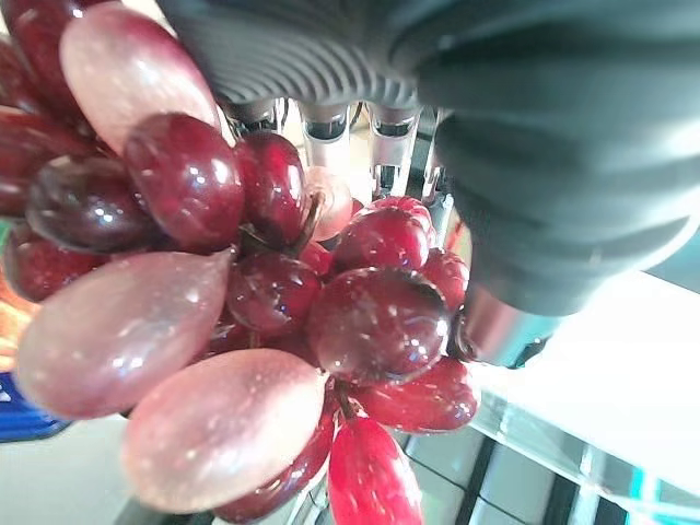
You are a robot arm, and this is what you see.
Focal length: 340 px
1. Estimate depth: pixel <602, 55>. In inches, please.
1.6 in
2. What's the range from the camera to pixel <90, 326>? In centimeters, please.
6.9 cm
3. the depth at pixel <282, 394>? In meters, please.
0.081 m
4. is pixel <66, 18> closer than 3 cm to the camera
no
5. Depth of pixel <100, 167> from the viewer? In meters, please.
0.079 m
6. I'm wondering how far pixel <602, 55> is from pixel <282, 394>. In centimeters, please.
8.1 cm
